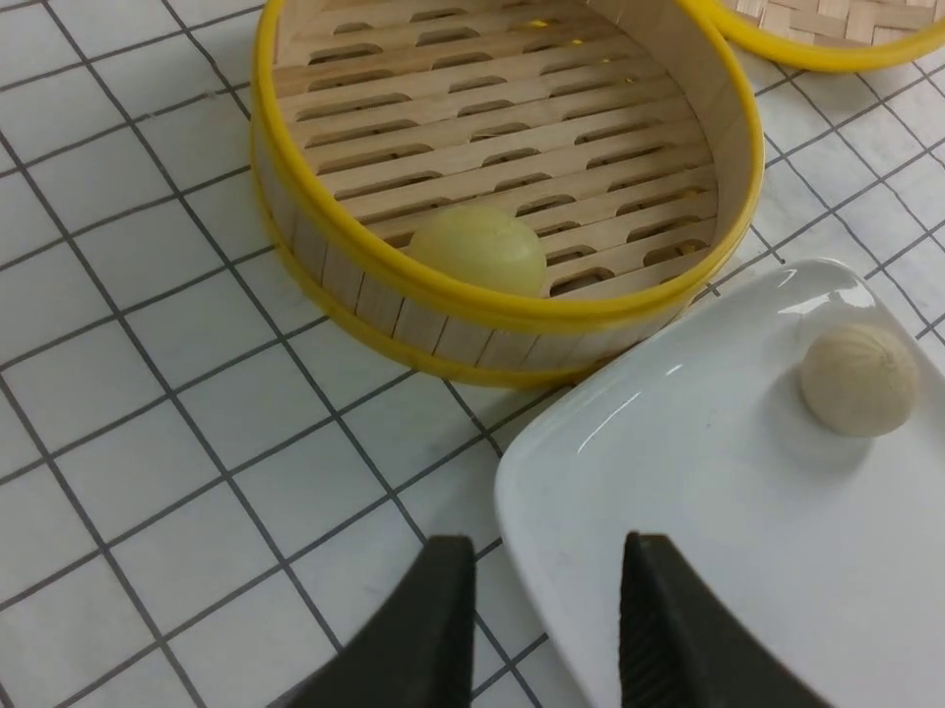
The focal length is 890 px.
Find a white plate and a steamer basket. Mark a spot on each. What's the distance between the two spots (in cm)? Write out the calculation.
White plate: pixel (888, 552), depth ≈ 39.1 cm
Steamer basket: pixel (551, 109), depth ≈ 41.9 cm
Difference in the image plane ≈ 25.0 cm
Depth difference = 41.9 − 39.1 = 2.8 cm
Total distance = √(difference in the image plane² + depth difference²) = √(25.0² + 2.8²) = 25.2 cm
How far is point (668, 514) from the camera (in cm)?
36.8
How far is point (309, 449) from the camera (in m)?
0.348
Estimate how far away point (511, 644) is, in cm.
33.4
